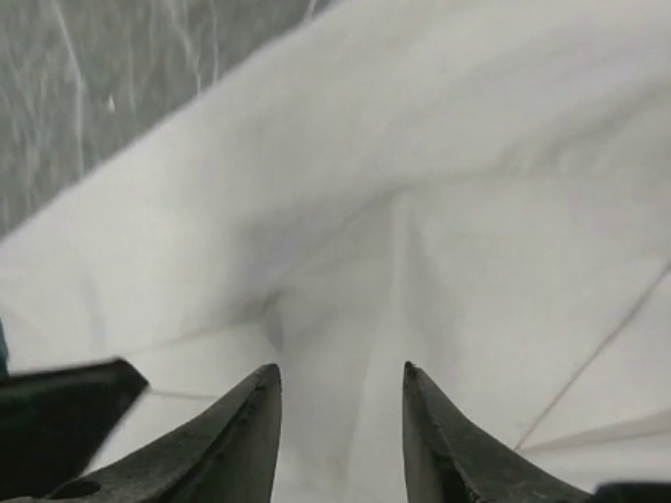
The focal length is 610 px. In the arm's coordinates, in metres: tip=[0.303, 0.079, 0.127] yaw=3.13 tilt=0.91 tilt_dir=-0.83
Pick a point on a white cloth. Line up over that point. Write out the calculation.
White cloth: pixel (457, 176)
Spot straight below the gripper: (544, 297)
Offset right in the image ≈ -0.041 m
Offset up in the image ≈ 0.044 m
Image right, in the arm's axes = (cos(yaw), sin(yaw)) = (cos(3.13), sin(3.13)) = (-1.000, 0.012)
Image up, in the arm's axes = (-sin(yaw), cos(yaw)) = (-0.012, -1.000)
Move = offset right × image right + offset up × image up = -0.041 × (-1.000, 0.012) + 0.044 × (-0.012, -1.000) = (0.040, -0.044) m
New position = tip + move = (0.303, 0.079) + (0.040, -0.044) = (0.343, 0.035) m
Length of the move = √(0.040² + (-0.044)²) = 0.059 m
Already lined up (within 0.02 m)? 0.059 ≥ 0.02, so no
